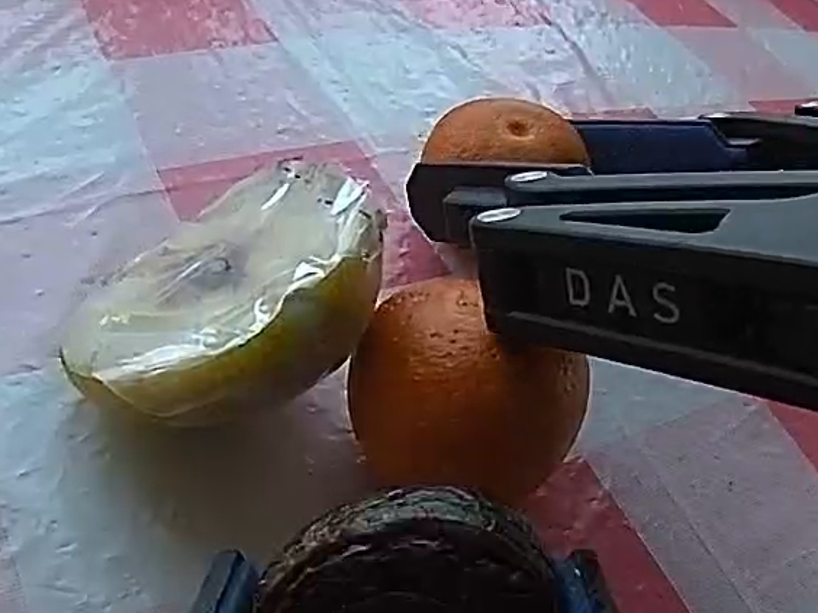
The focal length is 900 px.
The vertical direction in the picture that takes the plastic-wrapped cut fruit located at (254,302) to the orange located at (456,406) is down.
The orange located at (456,406), compared to the plastic-wrapped cut fruit located at (254,302), appears on the right side in the image.
